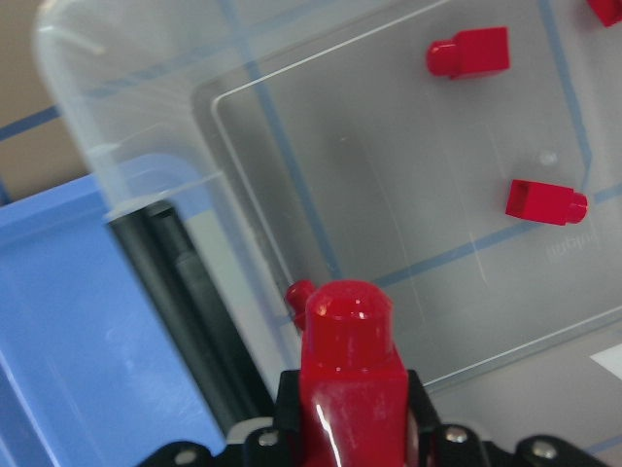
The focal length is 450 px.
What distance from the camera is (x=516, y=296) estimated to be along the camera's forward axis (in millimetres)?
409

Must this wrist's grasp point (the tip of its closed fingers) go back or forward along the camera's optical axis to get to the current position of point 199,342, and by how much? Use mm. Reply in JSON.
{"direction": "forward", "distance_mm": 67}

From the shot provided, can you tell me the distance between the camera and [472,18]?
370 mm

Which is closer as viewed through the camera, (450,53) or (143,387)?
(450,53)

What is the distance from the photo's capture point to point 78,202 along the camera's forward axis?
1.208 ft

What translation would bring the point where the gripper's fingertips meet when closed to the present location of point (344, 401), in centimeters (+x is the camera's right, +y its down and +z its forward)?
(-0.4, -1.0, -3.2)

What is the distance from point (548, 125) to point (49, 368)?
19.33 inches

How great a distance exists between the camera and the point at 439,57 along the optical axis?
0.352m

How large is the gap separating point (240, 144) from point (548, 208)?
25.7 cm

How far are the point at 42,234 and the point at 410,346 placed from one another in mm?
340

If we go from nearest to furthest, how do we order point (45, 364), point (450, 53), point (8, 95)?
1. point (450, 53)
2. point (8, 95)
3. point (45, 364)

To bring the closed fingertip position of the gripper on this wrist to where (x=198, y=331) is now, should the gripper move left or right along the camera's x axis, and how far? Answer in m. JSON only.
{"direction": "left", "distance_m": 0.070}

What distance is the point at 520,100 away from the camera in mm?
381

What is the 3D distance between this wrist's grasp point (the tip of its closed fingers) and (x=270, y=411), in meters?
0.096

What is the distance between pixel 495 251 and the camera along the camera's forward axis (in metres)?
0.402

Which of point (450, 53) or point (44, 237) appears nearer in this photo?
point (450, 53)

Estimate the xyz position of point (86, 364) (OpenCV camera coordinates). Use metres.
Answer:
(-0.206, 0.117, 0.408)

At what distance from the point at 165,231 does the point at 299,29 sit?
230mm

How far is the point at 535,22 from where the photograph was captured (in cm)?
37.1

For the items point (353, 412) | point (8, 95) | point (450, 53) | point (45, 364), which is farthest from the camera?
point (45, 364)

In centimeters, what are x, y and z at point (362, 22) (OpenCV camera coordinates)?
(4.0, -17.4, 36.9)

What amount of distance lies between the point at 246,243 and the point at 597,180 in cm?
31.2

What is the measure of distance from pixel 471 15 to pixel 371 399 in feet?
1.149

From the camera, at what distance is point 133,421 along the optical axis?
0.418 m

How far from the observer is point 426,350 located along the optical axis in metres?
0.415

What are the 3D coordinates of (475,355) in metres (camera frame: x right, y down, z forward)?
(0.150, 0.111, 0.417)

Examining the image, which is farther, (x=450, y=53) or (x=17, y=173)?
(x=17, y=173)
